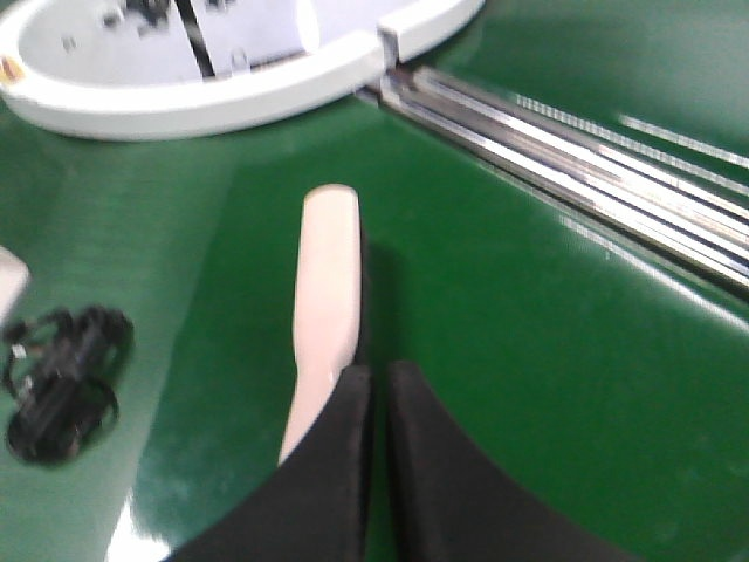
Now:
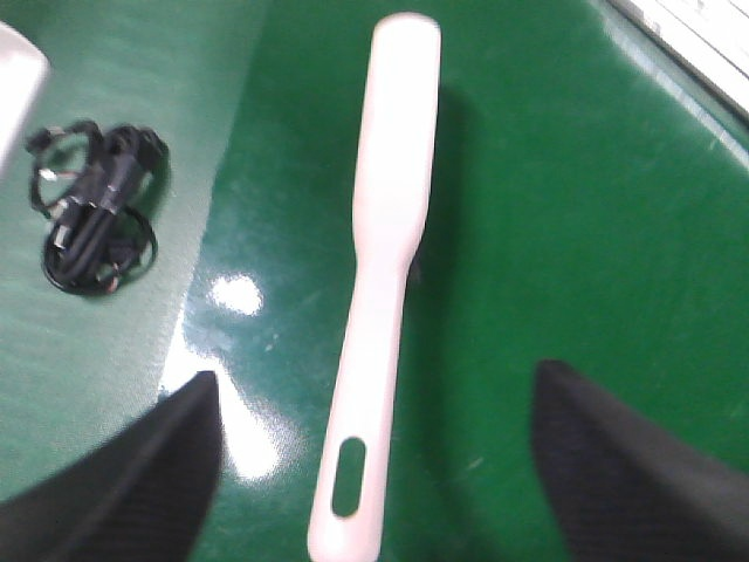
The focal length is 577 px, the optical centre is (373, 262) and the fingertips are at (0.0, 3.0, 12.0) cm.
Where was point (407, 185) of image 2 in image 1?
[337, 304]
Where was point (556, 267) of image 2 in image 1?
[492, 370]
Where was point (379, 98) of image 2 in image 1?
[310, 246]
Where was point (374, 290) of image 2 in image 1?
[311, 388]
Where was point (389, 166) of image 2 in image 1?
[321, 293]
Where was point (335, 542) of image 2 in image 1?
out of view
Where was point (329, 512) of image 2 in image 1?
out of view
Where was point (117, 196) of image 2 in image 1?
[81, 365]
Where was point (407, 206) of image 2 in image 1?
[339, 322]
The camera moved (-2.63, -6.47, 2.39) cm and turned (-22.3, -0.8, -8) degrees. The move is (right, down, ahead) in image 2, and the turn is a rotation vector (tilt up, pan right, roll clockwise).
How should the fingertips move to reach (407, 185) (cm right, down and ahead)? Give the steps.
Same point in image 1: (337, 304)
Lens distortion: small
With the camera's turn undone = (337, 304) rotated by (22.3, 0.8, 8) degrees = (354, 69)
Parallax in y = 69 - 185 = -116 px
Pixels from centre = 69 - 262 = -193 px
Depth = (focal length * move down - pixels from centre * move ahead) / parallax = (577 * (-6.47) - (-193) * 2.39) / (-116) = (-3733.19 - (-461.27)) / (-116) = -3271.92 / (-116) = 28.2 cm
Right of the camera = (x - centre x) * depth / focal length = (407 - 373) * 28.2 / 577 = 1.7 cm
Down from the camera = (y - centre y) * depth / focal length = (185 - 262) * 28.2 / 577 = -3.8 cm
From the fingertips = (right, down, depth) - fingertips = (1.7, -3.8, 28.2) - (0.0, 3.0, 12.0) = (1.7, -6.8, 16.2) cm
Would the fingertips close on that exact spot? no
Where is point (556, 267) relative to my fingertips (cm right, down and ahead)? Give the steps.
Same point in image 1: (492, 370)
Lens distortion: small
With the camera's turn undone = (492, 370) rotated by (22.3, 0.8, 8) degrees = (500, 160)
Parallax in y = 160 - 267 = -107 px
Pixels from centre = 160 - 262 = -102 px
Depth = (focal length * move down - pixels from centre * move ahead) / parallax = (577 * (-6.47) - (-102) * 2.39) / (-107) = (-3733.19 - (-243.78)) / (-107) = -3489.41 / (-107) = 32.6 cm
Right of the camera = (x - centre x) * depth / focal length = (556 - 373) * 32.6 / 577 = 10.3 cm
Down from the camera = (y - centre y) * depth / focal length = (267 - 262) * 32.6 / 577 = 0.3 cm
From the fingertips = (right, down, depth) - fingertips = (10.3, 0.3, 32.6) - (0.0, 3.0, 12.0) = (10.3, -2.7, 20.6) cm
Would the fingertips close on that exact spot? no
